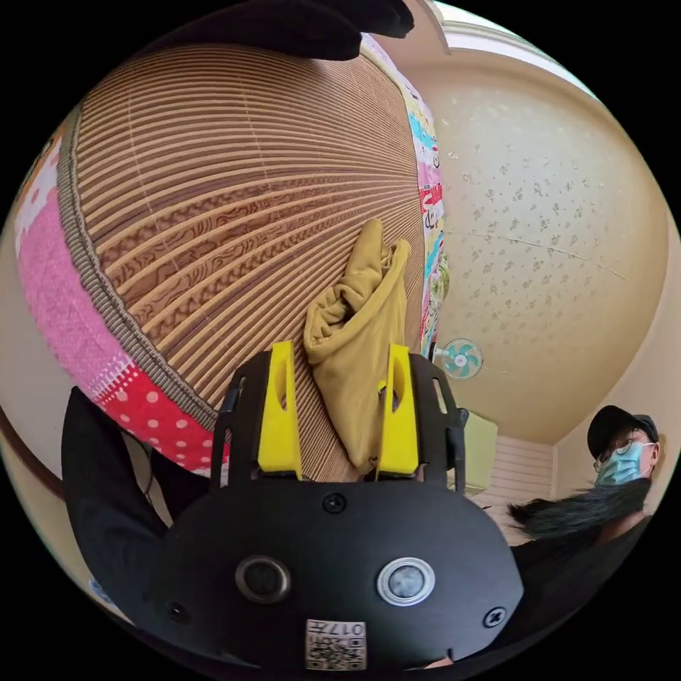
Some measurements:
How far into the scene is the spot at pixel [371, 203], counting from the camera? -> 34.8 cm
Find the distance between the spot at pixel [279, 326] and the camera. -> 20.5 cm
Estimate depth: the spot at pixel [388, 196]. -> 41.7 cm
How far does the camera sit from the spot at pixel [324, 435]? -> 31.0 cm
